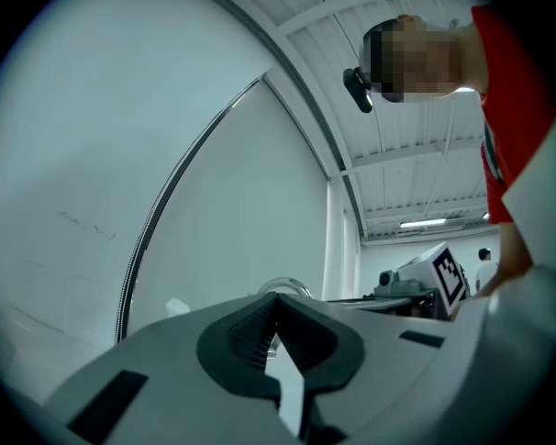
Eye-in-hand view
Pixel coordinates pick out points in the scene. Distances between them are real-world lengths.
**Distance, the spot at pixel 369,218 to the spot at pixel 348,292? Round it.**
About 193 cm.

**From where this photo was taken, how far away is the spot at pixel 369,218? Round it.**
About 307 cm.

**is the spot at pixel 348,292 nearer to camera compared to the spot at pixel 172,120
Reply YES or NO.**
NO.

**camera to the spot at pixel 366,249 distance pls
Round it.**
About 408 cm.

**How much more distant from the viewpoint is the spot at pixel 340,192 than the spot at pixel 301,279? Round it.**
About 83 cm.

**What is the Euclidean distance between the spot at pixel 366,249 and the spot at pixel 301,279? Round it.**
About 414 cm.

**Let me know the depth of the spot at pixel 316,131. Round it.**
About 138 cm.

